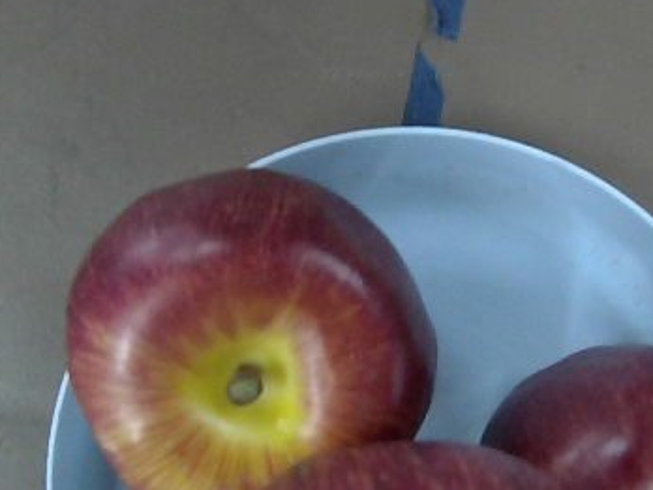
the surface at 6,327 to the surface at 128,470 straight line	0.087 m.
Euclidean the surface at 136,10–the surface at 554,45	0.109 m.
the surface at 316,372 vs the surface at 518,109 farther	The surface at 518,109.
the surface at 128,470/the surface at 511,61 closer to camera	The surface at 128,470.
